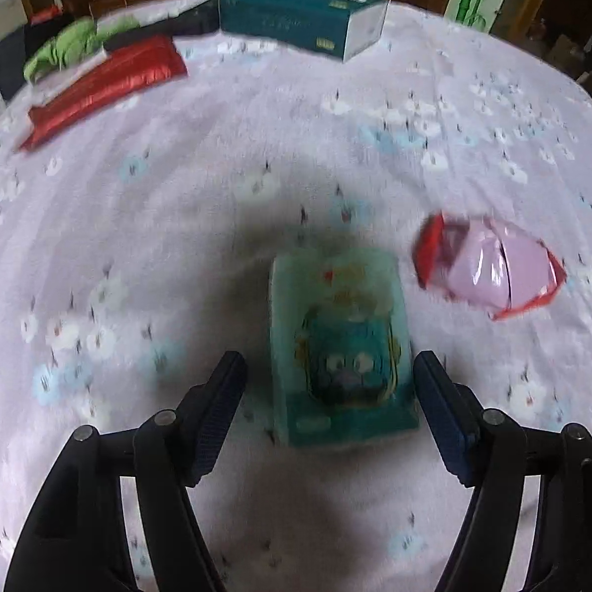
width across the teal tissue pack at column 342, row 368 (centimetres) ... 5.2
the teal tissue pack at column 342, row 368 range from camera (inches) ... 4.2
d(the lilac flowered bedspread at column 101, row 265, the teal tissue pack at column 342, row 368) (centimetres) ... 13.6
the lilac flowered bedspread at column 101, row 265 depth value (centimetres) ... 13.2
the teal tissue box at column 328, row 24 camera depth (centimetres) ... 18.8
